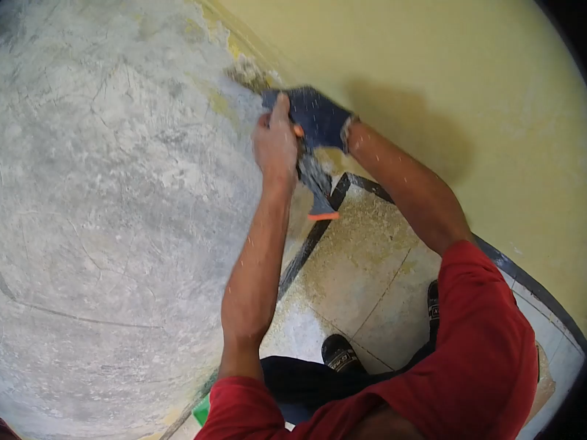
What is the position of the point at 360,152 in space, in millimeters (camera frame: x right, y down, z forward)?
(91, -90, 284)

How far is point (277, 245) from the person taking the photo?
11.46 inches

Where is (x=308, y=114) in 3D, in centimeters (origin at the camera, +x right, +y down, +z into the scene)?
(2.2, -13.7, 26.9)

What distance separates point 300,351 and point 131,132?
0.78m

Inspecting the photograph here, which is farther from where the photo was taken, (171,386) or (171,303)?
(171,386)

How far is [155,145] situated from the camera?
27.8 cm

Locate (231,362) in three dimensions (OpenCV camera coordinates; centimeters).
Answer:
(-7.3, 18.1, 23.4)

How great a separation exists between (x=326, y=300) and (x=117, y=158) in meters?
0.69

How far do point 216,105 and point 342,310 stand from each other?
66.2 cm

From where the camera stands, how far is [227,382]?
20.8 cm

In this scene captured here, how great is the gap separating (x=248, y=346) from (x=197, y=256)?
0.24 m

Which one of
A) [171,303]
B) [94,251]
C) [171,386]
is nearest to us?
[94,251]

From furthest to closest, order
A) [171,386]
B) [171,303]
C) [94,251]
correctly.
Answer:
[171,386], [171,303], [94,251]

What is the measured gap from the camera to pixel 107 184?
0.24 meters

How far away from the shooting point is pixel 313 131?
28.9 centimetres

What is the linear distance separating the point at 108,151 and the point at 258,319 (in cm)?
31.8

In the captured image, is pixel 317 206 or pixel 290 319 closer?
pixel 317 206

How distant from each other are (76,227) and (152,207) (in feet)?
0.46

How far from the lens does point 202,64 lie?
267mm

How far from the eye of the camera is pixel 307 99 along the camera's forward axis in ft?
0.89

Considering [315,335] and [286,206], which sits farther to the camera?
[315,335]

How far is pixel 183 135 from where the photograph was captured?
11.99 inches

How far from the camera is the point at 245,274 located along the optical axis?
279 millimetres
